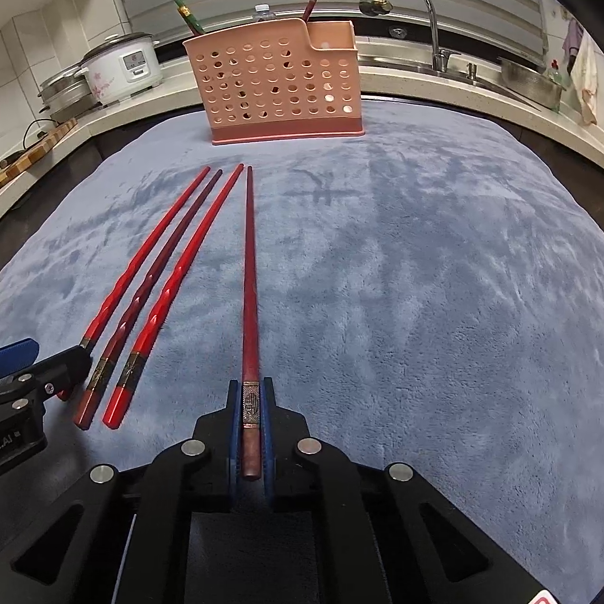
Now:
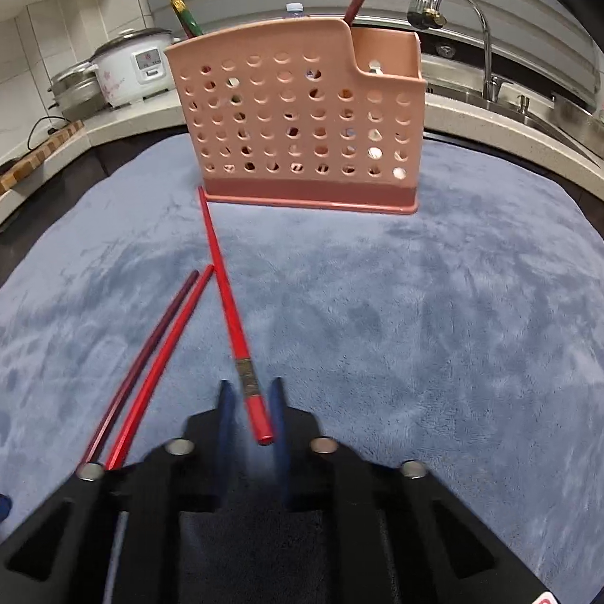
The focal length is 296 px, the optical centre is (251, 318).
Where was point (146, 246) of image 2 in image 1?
[177, 169]
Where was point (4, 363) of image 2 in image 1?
[61, 256]
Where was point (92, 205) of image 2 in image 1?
[114, 165]
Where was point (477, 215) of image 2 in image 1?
[410, 132]
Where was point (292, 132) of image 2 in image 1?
[274, 90]
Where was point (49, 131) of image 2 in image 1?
[39, 134]
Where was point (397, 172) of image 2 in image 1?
[345, 108]
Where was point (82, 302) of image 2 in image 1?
[133, 203]
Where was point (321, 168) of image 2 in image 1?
[295, 111]
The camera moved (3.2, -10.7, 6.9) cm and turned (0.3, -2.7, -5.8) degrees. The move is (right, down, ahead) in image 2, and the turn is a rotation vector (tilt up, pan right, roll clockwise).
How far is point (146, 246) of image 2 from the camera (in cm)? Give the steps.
Match in image 1: (177, 169)
Lens distortion: too large to triangulate
Depth by eye ≈ 21.3 cm
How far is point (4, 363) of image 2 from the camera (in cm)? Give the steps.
Match in image 1: (61, 256)
Lens distortion: too large to triangulate
Depth by eye ≈ 16.5 cm
